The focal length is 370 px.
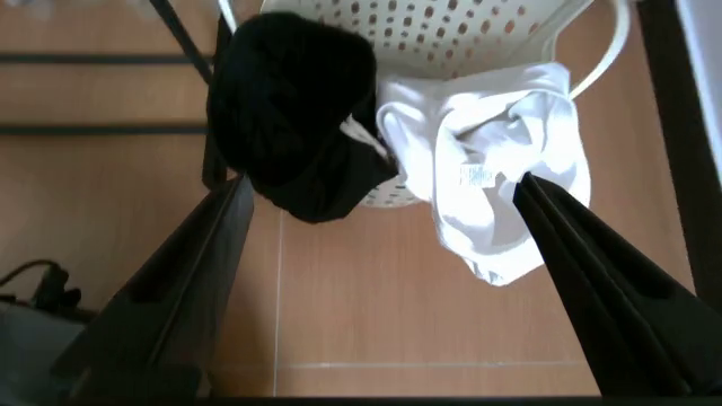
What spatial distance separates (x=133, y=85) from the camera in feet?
2.607

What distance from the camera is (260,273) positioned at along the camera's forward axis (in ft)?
2.308

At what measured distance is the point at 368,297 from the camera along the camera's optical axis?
2.304ft

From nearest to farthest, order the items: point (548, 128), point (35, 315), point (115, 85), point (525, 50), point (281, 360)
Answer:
point (548, 128)
point (35, 315)
point (525, 50)
point (281, 360)
point (115, 85)

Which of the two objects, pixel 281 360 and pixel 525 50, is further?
pixel 281 360

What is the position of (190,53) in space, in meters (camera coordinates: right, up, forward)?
(-0.293, 0.256, 0.622)

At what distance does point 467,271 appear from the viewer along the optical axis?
0.726 m

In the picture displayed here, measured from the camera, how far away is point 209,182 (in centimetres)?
72.4

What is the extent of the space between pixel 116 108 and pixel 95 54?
15.1 cm

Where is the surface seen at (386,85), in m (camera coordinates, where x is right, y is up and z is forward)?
(0.031, 0.143, 0.444)

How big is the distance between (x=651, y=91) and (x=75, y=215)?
1290mm

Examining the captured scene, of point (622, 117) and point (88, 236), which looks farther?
point (622, 117)

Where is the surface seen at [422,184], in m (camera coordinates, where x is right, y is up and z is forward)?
(0.066, 0.020, 0.397)

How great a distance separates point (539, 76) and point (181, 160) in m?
0.672

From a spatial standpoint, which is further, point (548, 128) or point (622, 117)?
point (622, 117)

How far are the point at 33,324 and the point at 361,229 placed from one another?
0.509 metres

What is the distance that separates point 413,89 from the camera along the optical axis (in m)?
0.455

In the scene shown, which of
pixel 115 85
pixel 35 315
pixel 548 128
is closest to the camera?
pixel 548 128

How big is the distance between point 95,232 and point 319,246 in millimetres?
443

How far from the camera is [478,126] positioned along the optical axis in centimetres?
42.0

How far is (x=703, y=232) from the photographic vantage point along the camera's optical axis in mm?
734

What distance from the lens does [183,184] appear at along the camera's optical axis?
74.3 cm

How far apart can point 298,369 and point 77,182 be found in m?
0.582
